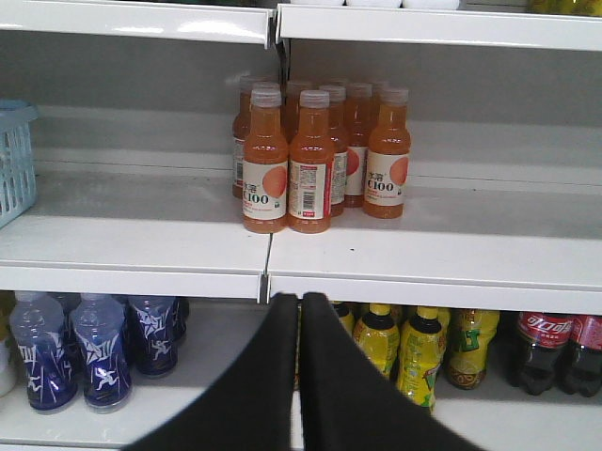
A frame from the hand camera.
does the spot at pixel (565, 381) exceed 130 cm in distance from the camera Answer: No
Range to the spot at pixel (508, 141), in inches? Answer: 33.3 in
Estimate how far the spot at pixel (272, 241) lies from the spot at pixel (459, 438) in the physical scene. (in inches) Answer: 23.1 in
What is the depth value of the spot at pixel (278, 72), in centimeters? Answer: 81.0 cm
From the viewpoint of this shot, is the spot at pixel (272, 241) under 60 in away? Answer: Yes
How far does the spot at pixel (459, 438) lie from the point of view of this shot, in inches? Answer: 2.4 in
